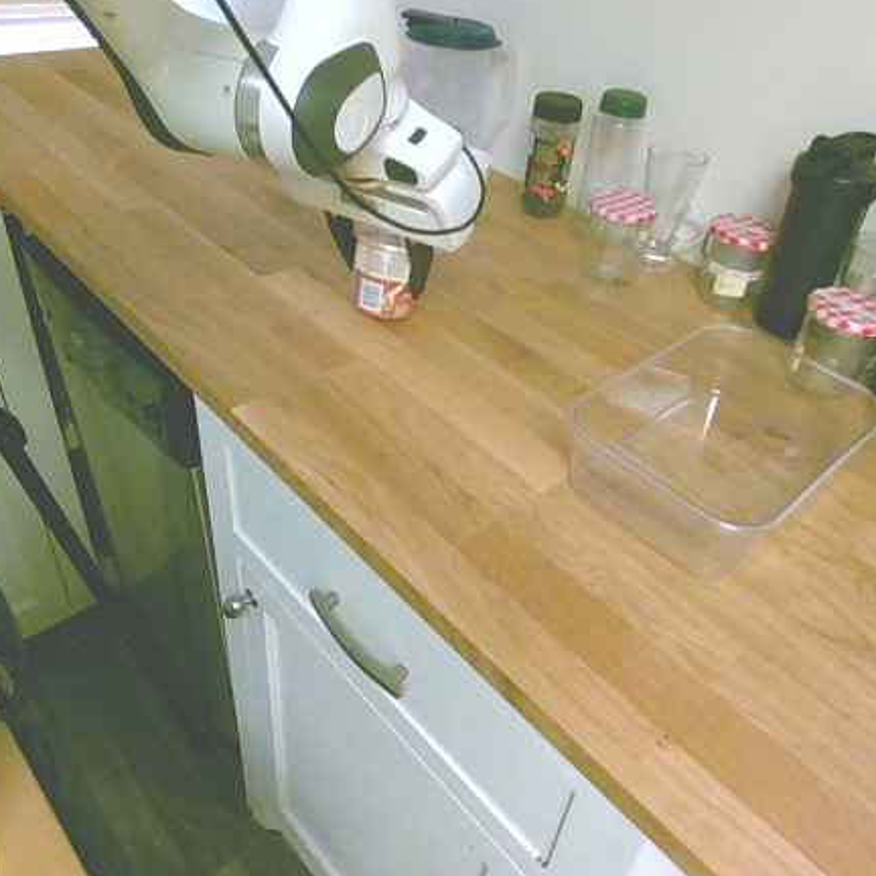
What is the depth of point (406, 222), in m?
0.740
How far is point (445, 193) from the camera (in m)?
0.689
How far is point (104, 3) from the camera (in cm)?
49.4
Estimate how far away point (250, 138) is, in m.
0.568
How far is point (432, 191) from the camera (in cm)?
68.3
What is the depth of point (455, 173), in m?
0.699
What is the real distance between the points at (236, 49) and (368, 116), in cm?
10.1
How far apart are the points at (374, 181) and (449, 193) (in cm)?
7.2
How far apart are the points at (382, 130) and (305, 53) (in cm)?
12.2
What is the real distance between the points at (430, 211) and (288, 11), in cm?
20.9
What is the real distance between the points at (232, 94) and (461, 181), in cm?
21.9
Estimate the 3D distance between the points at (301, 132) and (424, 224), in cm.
19.6
